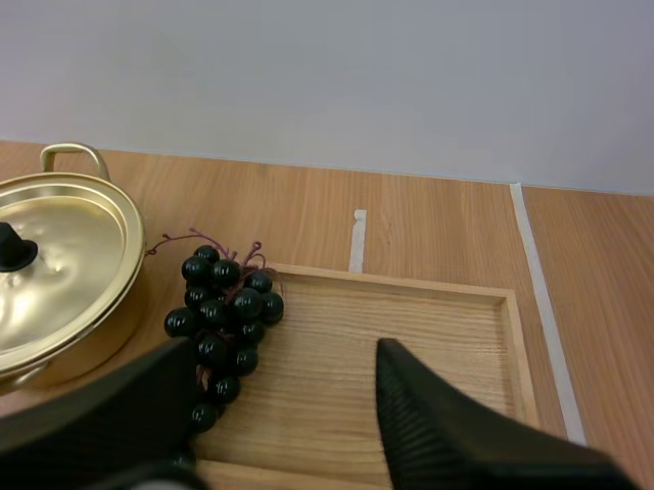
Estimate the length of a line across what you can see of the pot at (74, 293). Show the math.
True span ≈ 18.2 cm
Edges: (73, 143), (73, 377)
Apparent span = 377 − 143 = 234 px
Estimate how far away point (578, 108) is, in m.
0.346
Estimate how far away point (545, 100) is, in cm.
34.4
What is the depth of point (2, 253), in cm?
25.0
